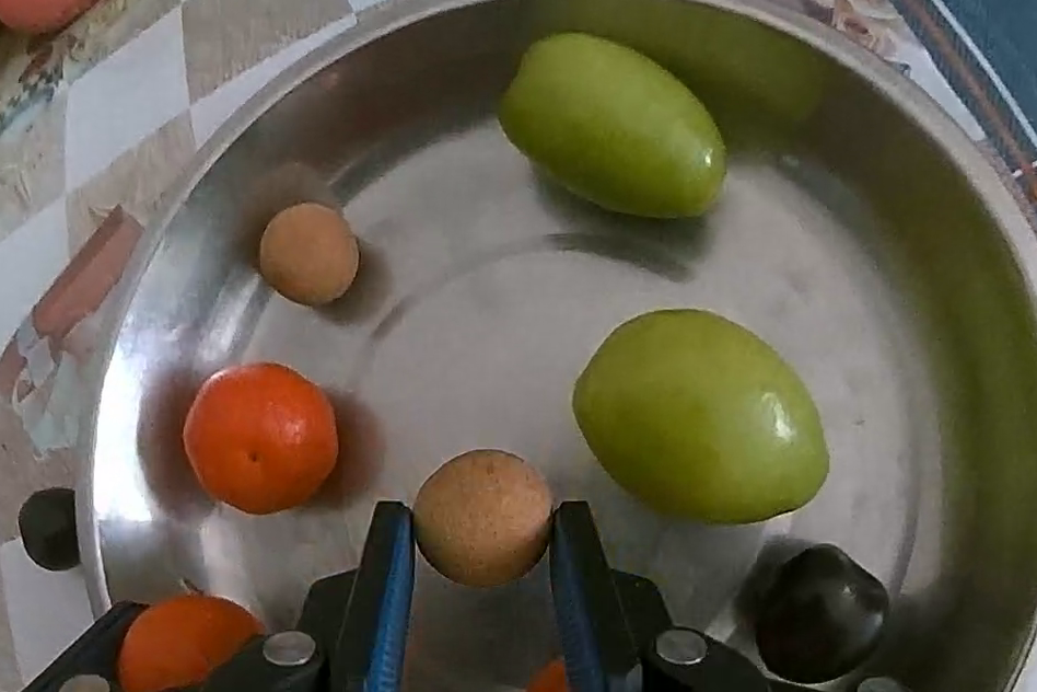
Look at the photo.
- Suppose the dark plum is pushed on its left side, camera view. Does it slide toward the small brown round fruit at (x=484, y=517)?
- No
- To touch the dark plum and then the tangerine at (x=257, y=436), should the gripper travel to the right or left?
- Left
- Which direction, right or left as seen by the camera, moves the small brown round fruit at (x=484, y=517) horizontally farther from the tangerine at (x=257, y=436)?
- Right
